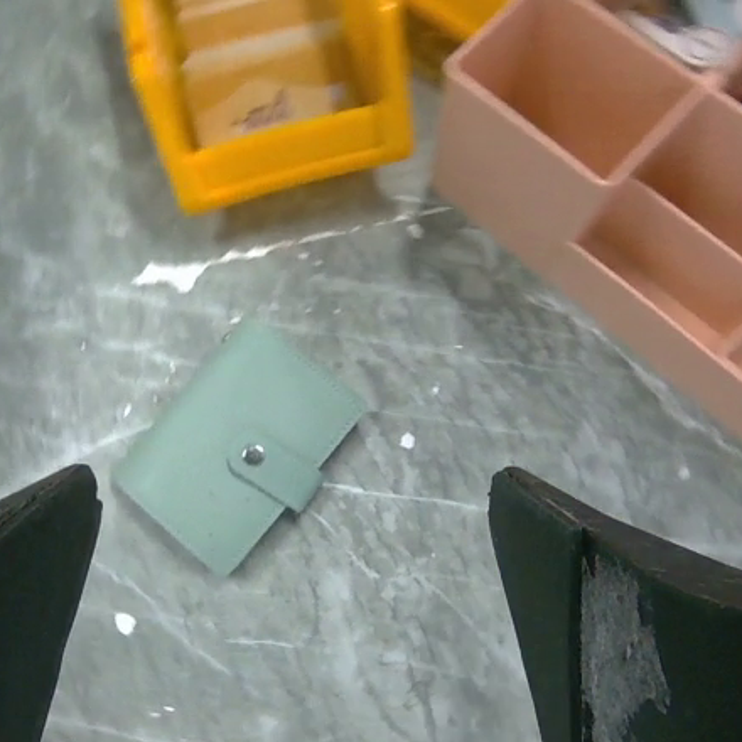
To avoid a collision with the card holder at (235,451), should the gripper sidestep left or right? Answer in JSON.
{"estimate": "right"}
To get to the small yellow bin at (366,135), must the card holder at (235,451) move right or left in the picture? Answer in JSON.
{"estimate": "right"}
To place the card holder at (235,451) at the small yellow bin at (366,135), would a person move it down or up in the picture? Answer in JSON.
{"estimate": "up"}
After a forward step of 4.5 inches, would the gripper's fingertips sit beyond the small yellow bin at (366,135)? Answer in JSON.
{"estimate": false}
